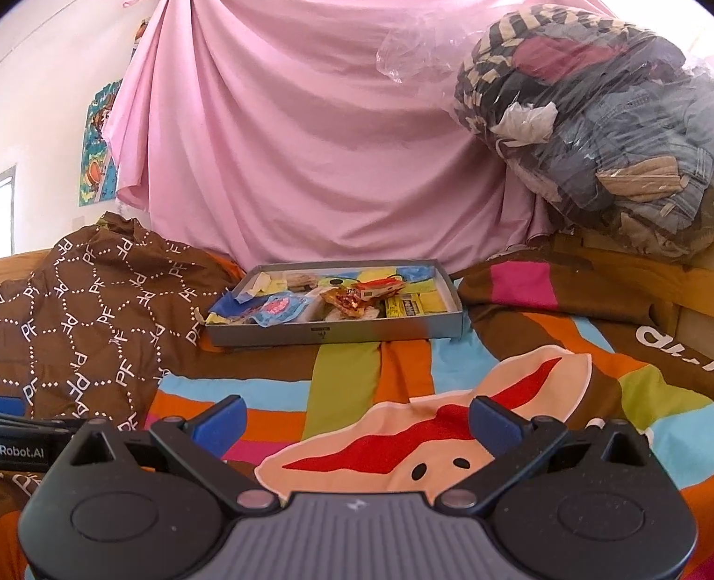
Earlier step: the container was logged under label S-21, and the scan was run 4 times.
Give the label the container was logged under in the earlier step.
Label S-21

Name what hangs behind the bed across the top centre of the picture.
It is a draped pink cloth.

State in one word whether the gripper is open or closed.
Open

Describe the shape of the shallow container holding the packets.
It is rectangular.

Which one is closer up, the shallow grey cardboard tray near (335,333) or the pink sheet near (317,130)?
The shallow grey cardboard tray is the nearer one.

